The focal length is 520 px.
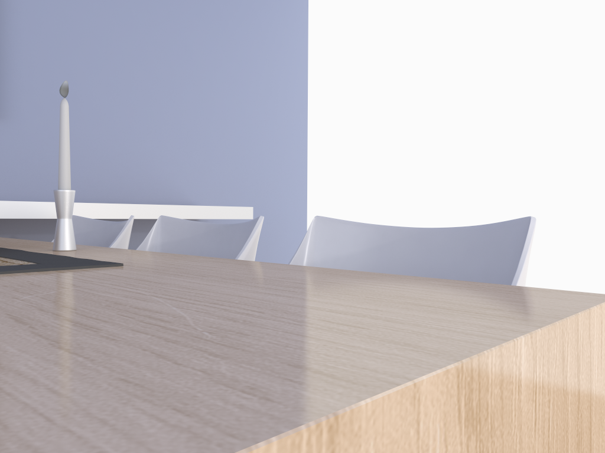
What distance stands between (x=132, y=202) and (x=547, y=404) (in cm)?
254

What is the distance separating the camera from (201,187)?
2.96 m

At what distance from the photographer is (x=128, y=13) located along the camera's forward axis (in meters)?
2.62

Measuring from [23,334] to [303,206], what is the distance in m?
3.26

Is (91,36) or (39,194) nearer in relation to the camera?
(39,194)

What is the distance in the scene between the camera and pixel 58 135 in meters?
2.38

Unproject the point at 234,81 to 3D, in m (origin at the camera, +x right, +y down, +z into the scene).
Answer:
(-0.40, -0.87, 3.11)

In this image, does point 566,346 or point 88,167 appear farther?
point 88,167

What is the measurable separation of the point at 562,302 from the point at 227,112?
9.26ft

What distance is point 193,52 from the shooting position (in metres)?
2.90

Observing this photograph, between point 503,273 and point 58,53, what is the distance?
2.29 m

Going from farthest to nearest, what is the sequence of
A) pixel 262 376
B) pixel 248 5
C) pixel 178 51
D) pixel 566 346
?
pixel 248 5, pixel 178 51, pixel 566 346, pixel 262 376

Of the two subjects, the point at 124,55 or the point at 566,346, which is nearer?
the point at 566,346

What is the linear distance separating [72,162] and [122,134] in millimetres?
294

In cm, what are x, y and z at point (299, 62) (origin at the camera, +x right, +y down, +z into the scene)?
(-2, -110, 351)

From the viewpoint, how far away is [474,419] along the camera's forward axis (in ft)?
0.88

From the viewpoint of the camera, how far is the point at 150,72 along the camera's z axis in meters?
2.72

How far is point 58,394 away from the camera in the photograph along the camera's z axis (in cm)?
21

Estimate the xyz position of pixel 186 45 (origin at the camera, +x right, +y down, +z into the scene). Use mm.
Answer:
(-633, -993, 2872)

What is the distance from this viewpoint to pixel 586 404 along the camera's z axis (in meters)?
0.41

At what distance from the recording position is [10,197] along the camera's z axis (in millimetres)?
2247

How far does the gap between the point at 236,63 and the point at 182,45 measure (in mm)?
370

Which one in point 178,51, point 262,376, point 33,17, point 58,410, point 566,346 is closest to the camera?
point 58,410
